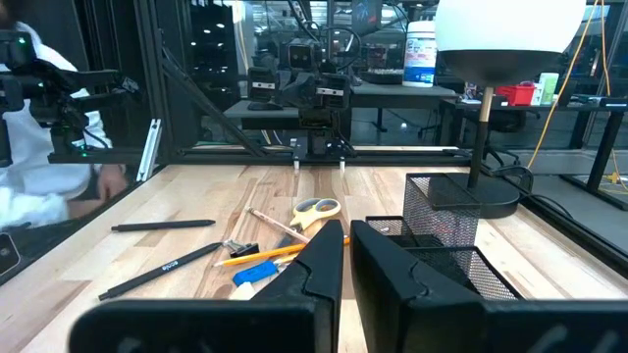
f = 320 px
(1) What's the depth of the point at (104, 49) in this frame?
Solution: around 132.4 cm
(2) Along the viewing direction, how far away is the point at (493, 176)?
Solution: around 64.5 cm
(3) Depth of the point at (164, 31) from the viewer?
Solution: around 82.7 cm
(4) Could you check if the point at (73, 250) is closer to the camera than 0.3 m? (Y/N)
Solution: N
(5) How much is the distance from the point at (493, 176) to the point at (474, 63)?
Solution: around 25.8 cm
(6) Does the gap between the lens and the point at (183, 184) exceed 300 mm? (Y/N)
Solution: Y
